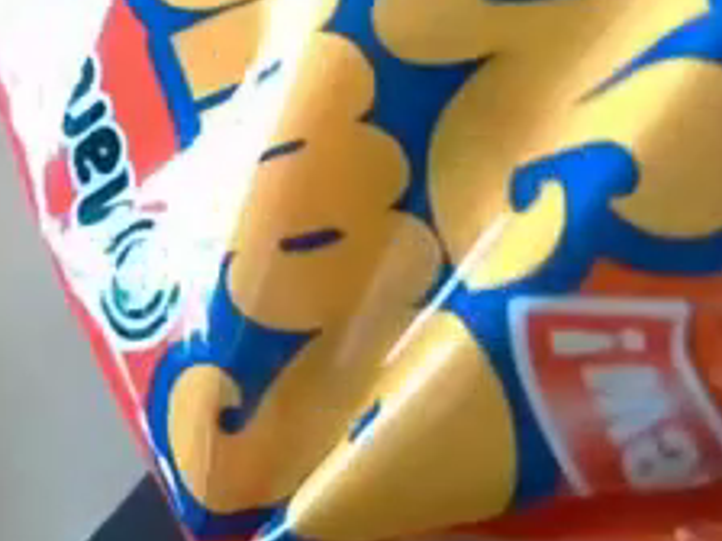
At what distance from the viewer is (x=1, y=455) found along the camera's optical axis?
12.6 cm

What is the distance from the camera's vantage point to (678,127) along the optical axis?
8.0 centimetres

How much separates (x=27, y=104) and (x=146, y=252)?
22mm

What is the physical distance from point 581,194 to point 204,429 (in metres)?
0.03

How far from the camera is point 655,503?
0.08m

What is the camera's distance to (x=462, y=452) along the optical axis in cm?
8.1

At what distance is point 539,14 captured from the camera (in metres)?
0.08

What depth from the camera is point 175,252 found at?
0.09 meters

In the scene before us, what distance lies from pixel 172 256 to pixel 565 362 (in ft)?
0.11

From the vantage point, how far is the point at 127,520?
3.43 inches

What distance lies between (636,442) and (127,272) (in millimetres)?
43

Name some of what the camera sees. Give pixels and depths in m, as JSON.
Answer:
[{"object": "orange packet", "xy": [601, 136], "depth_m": 0.081}]

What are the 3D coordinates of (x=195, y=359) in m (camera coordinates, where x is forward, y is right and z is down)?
(0.085, -0.014, 0.007)

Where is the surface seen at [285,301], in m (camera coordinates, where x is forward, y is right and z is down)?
(0.084, -0.006, 0.002)

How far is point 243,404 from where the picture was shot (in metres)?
0.08
